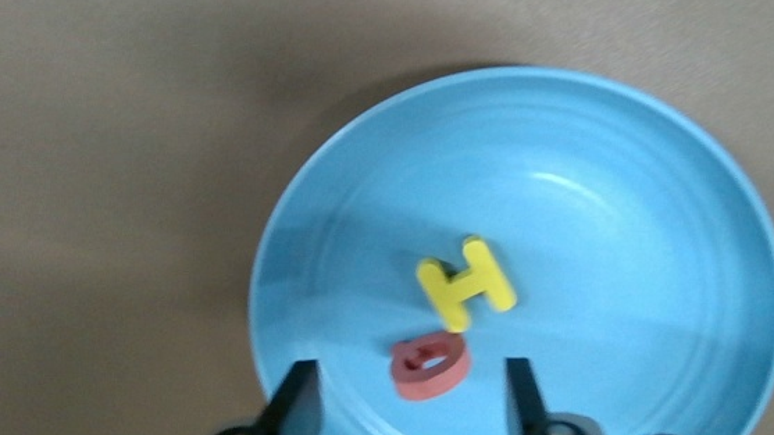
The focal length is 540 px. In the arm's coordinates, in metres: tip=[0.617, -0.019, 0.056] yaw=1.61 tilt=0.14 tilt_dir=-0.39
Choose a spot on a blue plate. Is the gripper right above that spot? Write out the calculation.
Blue plate: pixel (631, 235)
Spot straight below the gripper: (427, 302)
Offset right in the image ≈ 0.079 m
Offset up in the image ≈ 0.028 m
Image right, in the arm's axes = (cos(yaw), sin(yaw)) = (cos(1.61), sin(1.61)) = (-0.039, 0.999)
Image up, in the arm's axes = (-sin(yaw), cos(yaw)) = (-0.999, -0.039)
Move = offset right * image right + offset up * image up = 0.079 * (-0.039, 0.999) + 0.028 * (-0.999, -0.039) = (-0.031, 0.078) m
New position = tip + move = (0.617, -0.019) + (-0.031, 0.078) = (0.586, 0.059) m
Length of the move = sqrt((-0.031)^2 + 0.078^2) = 0.084 m
Lined up (within 0.02 m)? 0.084 >= 0.02, so no
